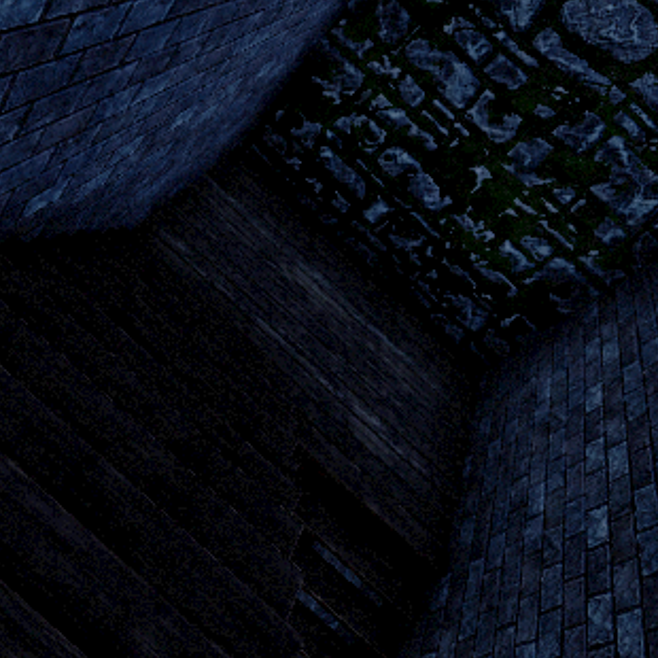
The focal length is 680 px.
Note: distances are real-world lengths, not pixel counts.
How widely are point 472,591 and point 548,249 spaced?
367 cm

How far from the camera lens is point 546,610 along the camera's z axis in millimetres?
4946

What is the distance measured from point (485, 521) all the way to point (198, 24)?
4809 millimetres

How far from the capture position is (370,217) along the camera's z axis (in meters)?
7.95

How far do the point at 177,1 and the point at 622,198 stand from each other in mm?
5629

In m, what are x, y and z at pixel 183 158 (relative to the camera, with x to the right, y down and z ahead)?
(-1.24, -1.45, 5.48)

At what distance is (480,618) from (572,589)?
80cm

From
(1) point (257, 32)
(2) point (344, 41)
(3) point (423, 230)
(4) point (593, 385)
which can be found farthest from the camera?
(3) point (423, 230)

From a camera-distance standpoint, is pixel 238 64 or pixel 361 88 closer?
pixel 238 64

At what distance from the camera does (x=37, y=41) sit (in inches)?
75.7

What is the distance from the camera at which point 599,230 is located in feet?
24.1

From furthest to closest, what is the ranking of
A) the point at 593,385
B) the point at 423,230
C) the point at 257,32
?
1. the point at 423,230
2. the point at 593,385
3. the point at 257,32

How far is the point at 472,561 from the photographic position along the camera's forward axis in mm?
5980

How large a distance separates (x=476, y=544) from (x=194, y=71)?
450 cm

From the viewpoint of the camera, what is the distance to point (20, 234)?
324 cm

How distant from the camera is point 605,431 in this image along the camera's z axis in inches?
231

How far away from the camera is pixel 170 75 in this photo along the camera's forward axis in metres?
3.39

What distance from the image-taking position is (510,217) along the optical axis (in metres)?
7.52

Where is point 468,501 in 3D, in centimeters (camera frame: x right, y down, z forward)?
(122, 157, 671)

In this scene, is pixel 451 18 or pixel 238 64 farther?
pixel 451 18

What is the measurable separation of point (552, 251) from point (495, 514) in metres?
2.94

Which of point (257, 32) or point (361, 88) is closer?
point (257, 32)

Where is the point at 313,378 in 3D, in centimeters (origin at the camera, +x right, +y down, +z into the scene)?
(-20, 44, 648)
